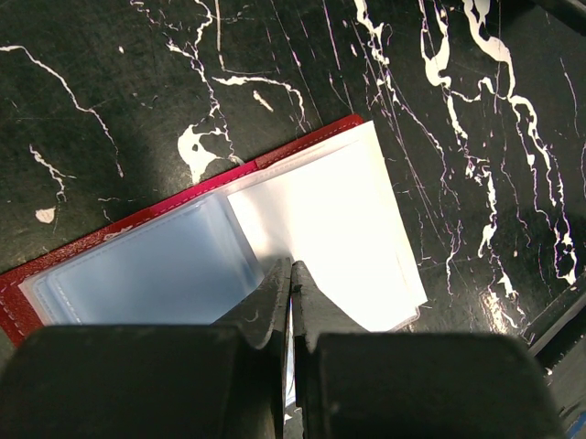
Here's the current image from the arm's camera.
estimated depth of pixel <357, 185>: 16.3 cm
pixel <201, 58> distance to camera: 13.7 cm
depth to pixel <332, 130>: 16.3 cm
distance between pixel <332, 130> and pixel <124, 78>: 8.7 cm
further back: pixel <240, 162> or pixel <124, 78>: Pixel <240, 162>
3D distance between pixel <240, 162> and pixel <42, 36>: 7.7 cm
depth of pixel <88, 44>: 12.2 cm
